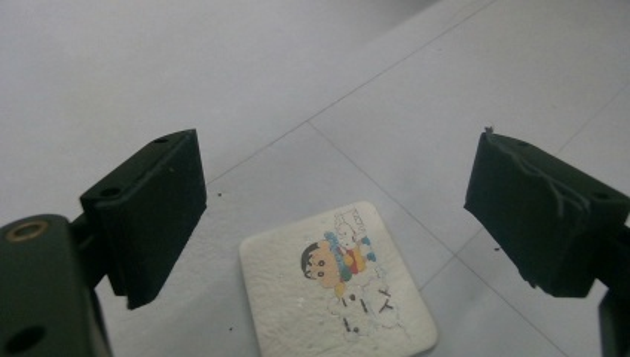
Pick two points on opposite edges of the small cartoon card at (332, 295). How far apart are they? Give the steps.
True size ≈ 5.9 cm
Edge pixels: (254, 321), (407, 271)
Size in pixels = sqrt((407 - 254)^2 + (321 - 271)^2) = 161 px
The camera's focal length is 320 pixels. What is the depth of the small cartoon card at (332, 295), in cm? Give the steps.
Depth = focal length * true size / size in pixels = 320 * 5.9 / 161 = 11.7 cm
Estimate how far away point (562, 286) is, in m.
0.065
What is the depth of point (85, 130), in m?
0.173
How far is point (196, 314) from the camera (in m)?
0.120
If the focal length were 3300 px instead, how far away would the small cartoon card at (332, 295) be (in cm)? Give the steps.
Depth = focal length * true size / size in pixels = 3300 * 5.9 / 161 = 120.9 cm
